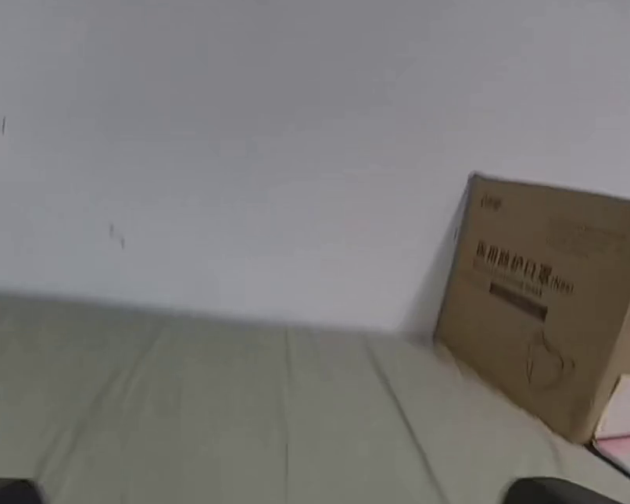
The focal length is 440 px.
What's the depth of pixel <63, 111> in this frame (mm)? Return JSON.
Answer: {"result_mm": 878}
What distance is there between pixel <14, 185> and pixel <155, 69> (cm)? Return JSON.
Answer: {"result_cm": 42.9}
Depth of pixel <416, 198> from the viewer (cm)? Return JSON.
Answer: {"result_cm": 120.4}
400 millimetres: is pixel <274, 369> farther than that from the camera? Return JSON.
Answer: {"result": true}
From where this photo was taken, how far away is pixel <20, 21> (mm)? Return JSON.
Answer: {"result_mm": 793}
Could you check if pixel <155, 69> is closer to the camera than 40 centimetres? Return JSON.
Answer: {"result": false}
